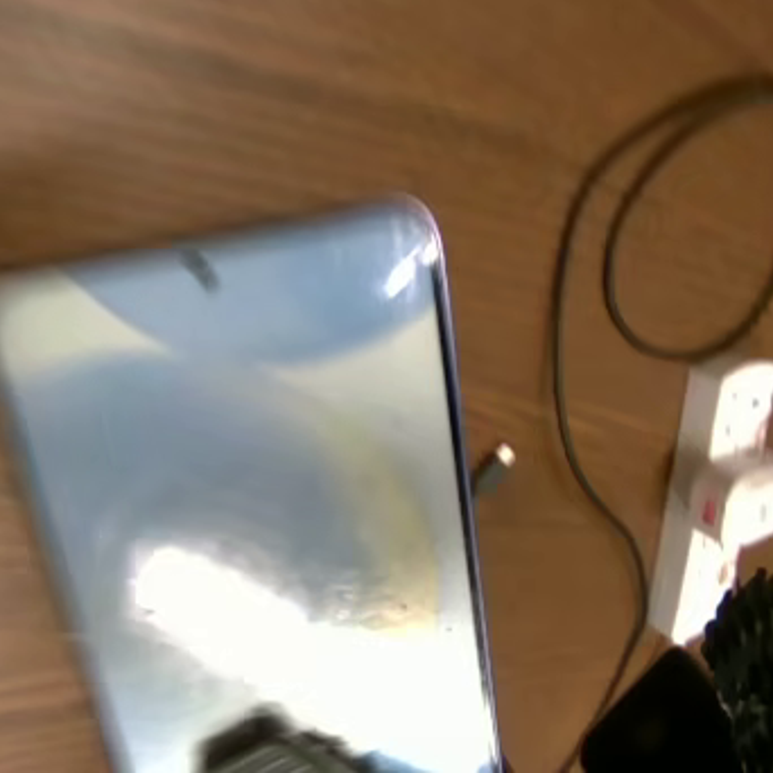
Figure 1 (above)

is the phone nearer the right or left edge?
left

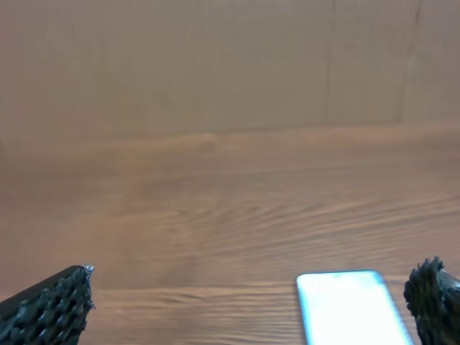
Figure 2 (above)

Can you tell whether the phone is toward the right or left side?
right

